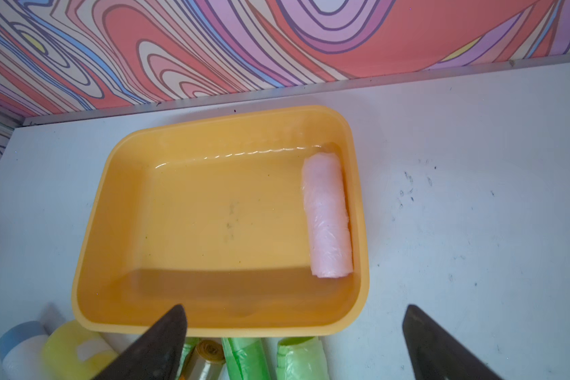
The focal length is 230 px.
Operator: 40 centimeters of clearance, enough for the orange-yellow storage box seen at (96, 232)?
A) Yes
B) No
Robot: A)
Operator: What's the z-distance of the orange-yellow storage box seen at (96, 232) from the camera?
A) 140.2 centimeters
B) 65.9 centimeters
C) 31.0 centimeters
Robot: C)
